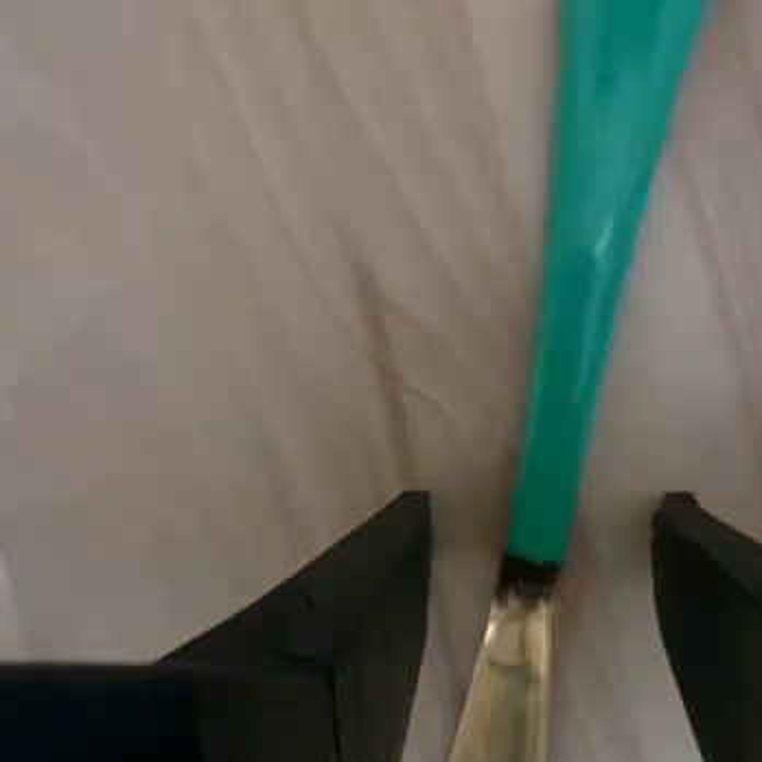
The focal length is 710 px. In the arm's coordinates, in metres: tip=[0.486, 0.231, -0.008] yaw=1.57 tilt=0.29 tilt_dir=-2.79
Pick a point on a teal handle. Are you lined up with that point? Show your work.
Teal handle: at (627, 36)
Spot straight below the gripper: (545, 516)
Error right in the image ~ 0.009 m
Error up in the image ~ 0.065 m
Image right, in the arm's axes = (cos(yaw), sin(yaw)) = (cos(1.57), sin(1.57)) = (0.001, 1.000)
Image up, in the arm's axes = (-sin(yaw), cos(yaw)) = (-1.000, 0.001)
Move = error right * image right + error up * image up = 0.009 * (0.001, 1.000) + 0.065 * (-1.000, 0.001) = (-0.065, 0.009) m
Goal = tip + move = (0.486, 0.231) + (-0.065, 0.009) = (0.421, 0.240) m
Distance to move = sqrt((-0.065)**2 + 0.009**2) = 0.066 m
Lined up (within 0.02 m)? 0.066 >= 0.02, so no
